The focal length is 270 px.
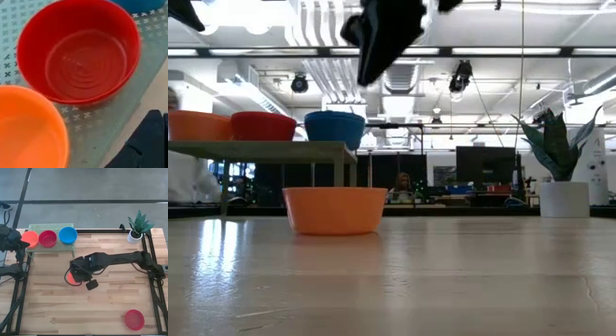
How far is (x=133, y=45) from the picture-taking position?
265mm

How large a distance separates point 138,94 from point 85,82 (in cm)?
5.7

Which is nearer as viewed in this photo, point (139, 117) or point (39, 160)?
point (39, 160)

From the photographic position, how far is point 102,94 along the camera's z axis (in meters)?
0.240

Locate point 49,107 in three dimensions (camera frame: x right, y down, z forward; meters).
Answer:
(-0.028, 0.019, 0.239)

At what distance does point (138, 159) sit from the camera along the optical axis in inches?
2.62

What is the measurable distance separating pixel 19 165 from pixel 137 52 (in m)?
0.143

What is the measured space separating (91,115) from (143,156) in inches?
8.76

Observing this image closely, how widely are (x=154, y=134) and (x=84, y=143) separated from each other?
0.207 metres

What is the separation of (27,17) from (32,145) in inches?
6.21

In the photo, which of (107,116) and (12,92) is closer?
(12,92)

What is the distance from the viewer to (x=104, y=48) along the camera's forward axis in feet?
0.954

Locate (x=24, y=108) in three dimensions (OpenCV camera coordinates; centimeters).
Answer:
(-5.2, 2.1, 26.1)

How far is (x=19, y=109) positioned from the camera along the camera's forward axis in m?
0.263

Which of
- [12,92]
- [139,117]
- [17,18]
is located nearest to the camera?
[12,92]

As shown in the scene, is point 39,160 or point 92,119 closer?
point 39,160

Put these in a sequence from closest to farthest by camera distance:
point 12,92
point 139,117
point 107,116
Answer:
point 12,92
point 107,116
point 139,117

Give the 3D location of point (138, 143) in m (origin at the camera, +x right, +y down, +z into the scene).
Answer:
(0.015, 0.017, 0.075)

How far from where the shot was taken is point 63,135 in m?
0.230

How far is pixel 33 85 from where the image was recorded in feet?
0.847

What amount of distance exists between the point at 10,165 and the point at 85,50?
13.0cm

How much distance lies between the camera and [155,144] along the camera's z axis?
7.4 centimetres

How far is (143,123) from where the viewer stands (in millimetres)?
92
